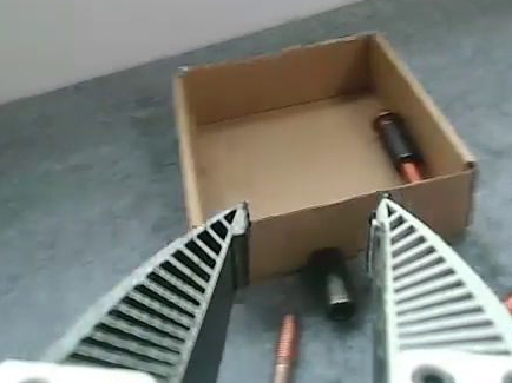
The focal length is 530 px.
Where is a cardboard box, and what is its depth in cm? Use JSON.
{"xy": [277, 137], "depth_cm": 38.7}
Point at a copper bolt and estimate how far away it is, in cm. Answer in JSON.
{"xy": [288, 334], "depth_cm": 26.5}
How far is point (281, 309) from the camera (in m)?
0.283
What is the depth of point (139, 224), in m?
0.344
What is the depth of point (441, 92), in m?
0.406
